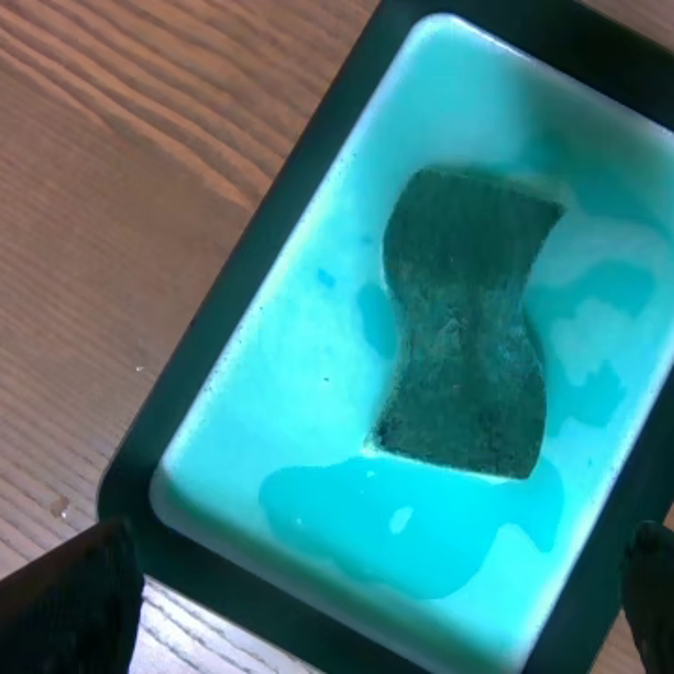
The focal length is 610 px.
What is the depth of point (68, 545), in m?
0.079
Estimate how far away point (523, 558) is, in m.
0.255
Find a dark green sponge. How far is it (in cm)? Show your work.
Location: (470, 321)
Opposite edges: (452, 467), (477, 172)
Span in the image = sqrt((477 - 452)**2 + (467 - 172)**2) = 296 px
Physical span ~ 11.4 cm
Depth = focal length * physical span / span in the image = 610 * 11.4 / 296 = 23.5 cm
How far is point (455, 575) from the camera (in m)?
0.253
